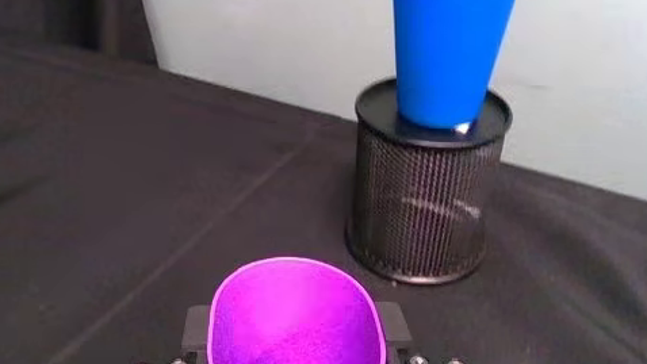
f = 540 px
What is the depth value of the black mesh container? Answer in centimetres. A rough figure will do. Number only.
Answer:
28
